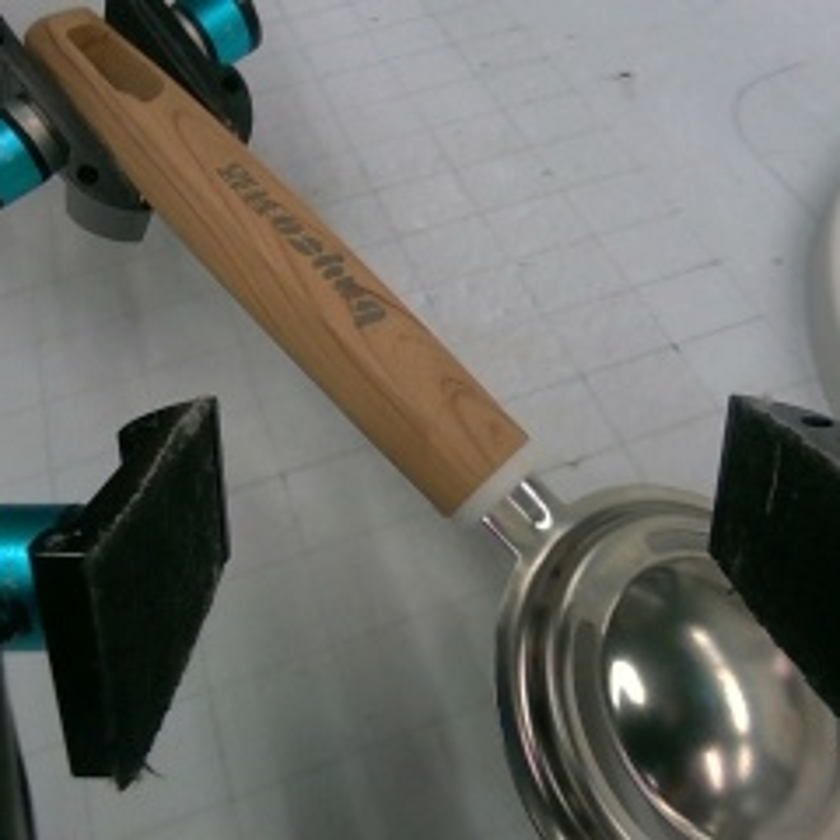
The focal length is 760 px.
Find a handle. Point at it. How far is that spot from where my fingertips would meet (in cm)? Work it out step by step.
Where the fingertips would meet: at (453, 463), depth ≈ 11.2 cm
Handle: at (250, 229), depth ≈ 12.8 cm
Forward = object depth − fingertip depth = 12.8 − 11.2 = 1.6 cm
Right of the fingertips ≈ -3.3 cm
Down from the fingertips ≈ -3.8 cm
Total distance = √(forward² + right² + down²) = √(1.6² + (-3.3)² + (-3.8)²) = 5.3 cm
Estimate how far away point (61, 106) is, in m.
0.136
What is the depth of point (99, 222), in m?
0.148
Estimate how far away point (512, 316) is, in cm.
18.5
